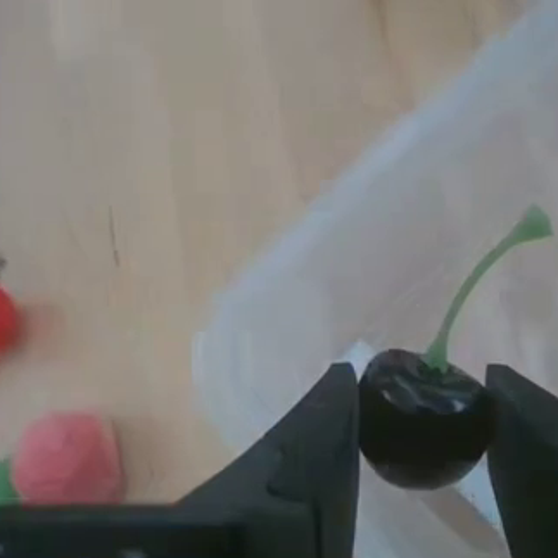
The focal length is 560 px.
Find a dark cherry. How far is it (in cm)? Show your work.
Position in the image: (427, 417)
Edge pixels: (427, 365), (427, 488)
Span in pixels = 488 - 365 = 123 px
Real span ≈ 2.2 cm
Depth = focal length * real span / span in pixels = 560 * 2.2 / 123 = 10.0 cm
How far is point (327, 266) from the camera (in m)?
0.20
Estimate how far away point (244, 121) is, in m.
0.22
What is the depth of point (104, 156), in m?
0.23
